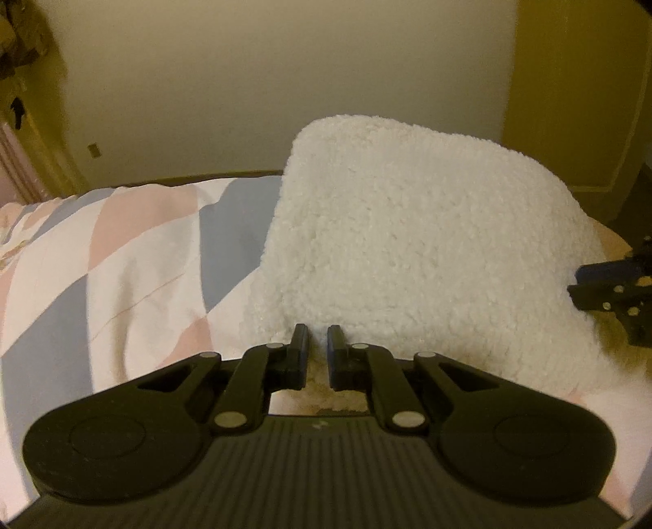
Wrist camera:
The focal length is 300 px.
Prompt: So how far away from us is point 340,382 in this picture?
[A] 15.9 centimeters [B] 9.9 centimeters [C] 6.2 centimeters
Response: B

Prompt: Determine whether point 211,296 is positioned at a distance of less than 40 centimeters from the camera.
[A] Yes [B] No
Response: A

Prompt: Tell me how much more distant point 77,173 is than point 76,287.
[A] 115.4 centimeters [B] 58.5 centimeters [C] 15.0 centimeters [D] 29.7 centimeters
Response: A

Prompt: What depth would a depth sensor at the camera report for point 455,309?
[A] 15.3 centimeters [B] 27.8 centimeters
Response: A

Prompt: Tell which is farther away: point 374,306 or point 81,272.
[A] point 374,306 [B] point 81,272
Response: B

